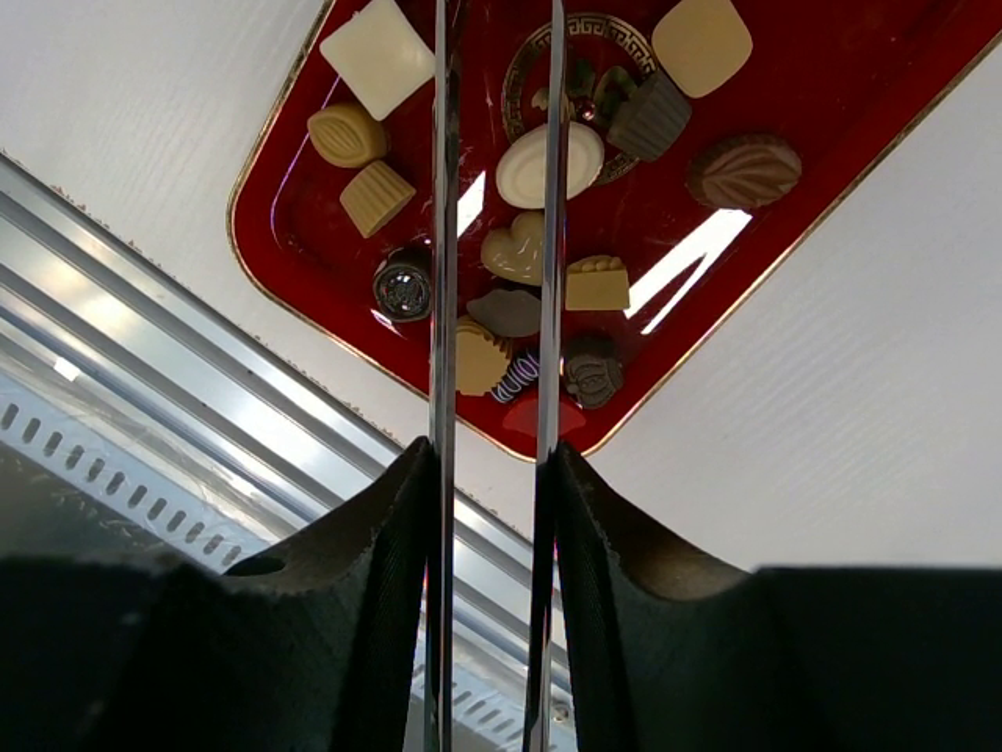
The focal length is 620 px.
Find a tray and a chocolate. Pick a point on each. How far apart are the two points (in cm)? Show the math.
Tray: at (839, 77), depth: about 19.8 cm
Chocolate: at (749, 171), depth: about 20.0 cm
Difference in the image plane: about 4.2 cm
Depth difference = 20.0 - 19.8 = 0.2 cm
Straight-line distance = sqrt(difference in the image plane^2 + depth difference^2) = sqrt(4.2^2 + 0.2^2) = 4.2 cm
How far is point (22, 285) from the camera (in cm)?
25.5
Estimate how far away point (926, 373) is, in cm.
24.5
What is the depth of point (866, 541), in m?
0.285
